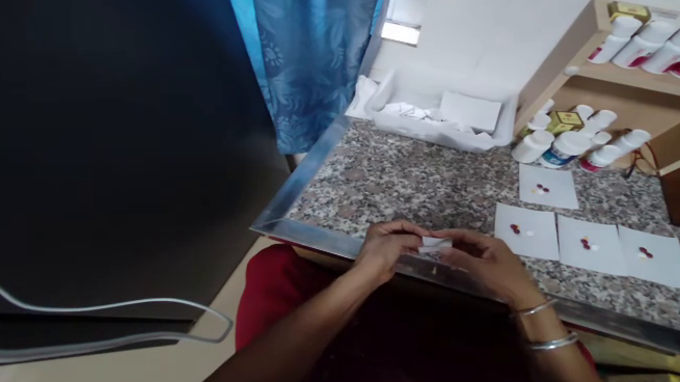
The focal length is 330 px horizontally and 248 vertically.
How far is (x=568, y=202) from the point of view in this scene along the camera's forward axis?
0.525 meters

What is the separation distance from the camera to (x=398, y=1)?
0.553 m

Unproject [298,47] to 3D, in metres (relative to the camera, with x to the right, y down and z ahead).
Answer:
(-0.073, -0.335, 0.542)

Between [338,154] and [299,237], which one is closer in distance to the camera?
[299,237]

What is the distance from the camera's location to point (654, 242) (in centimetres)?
48.3

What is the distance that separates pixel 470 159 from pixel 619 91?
321 mm

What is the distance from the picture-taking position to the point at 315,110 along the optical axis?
2.492 feet

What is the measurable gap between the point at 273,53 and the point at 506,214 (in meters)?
0.533

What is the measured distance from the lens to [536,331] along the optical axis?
353mm

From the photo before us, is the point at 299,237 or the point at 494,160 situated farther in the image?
the point at 494,160

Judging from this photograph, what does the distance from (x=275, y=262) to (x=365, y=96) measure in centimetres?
45.4

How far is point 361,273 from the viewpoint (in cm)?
38.7

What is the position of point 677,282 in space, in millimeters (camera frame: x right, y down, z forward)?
(490, 176, 455)

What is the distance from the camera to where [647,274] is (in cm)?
46.3

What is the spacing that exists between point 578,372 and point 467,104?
0.544m

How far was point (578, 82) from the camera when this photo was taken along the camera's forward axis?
52.4 centimetres

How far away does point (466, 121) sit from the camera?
631 millimetres

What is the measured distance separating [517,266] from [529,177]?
26.4cm

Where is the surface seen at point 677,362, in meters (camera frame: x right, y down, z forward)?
(0.668, 0.446, 0.651)

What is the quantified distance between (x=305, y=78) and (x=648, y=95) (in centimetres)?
64.8
